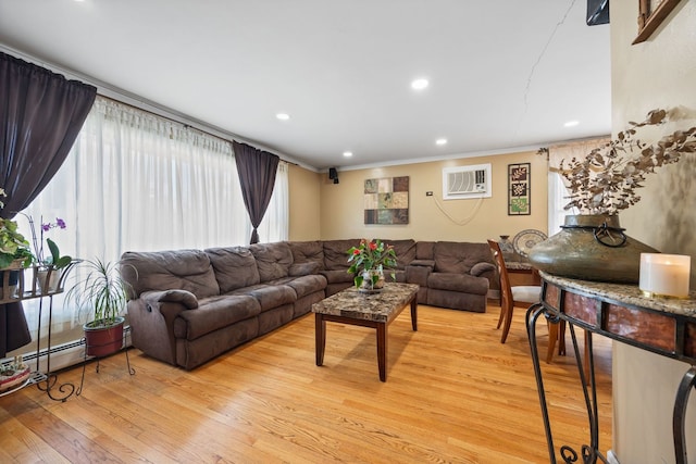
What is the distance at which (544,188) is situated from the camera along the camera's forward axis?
13.3 feet

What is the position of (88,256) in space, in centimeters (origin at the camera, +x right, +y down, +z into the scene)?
(-228, 22, 229)

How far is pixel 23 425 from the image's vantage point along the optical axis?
5.02ft

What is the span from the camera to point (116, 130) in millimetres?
2502

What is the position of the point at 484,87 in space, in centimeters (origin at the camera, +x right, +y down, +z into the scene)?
(126, -133, 241)

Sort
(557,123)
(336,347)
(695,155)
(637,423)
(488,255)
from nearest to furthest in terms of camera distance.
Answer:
(695,155)
(637,423)
(336,347)
(557,123)
(488,255)

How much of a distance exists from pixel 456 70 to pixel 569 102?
1521mm

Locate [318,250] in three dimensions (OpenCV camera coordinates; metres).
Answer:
(-0.55, 0.34, 4.85)

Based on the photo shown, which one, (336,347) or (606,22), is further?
(336,347)

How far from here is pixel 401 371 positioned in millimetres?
2094

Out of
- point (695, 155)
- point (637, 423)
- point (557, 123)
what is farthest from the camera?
point (557, 123)

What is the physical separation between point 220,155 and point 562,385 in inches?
167

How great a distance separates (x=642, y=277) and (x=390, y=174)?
14.9 ft

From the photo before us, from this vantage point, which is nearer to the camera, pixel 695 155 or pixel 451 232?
pixel 695 155

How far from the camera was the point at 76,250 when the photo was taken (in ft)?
7.27

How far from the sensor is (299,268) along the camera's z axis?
13.1 feet

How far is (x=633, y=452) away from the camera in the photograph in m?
1.05

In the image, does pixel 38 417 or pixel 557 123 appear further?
pixel 557 123

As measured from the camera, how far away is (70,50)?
1.91 m

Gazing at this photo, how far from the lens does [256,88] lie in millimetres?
2420

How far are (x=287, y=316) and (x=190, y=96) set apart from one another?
2.54m

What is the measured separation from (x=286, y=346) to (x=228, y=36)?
2580 millimetres

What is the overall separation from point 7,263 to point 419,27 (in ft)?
9.25
